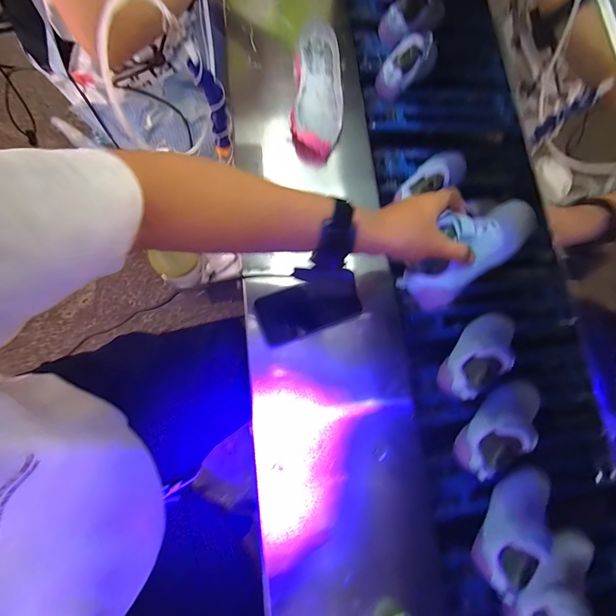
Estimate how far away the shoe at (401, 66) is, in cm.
63.0
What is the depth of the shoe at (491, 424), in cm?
51.4
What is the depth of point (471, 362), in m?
0.50
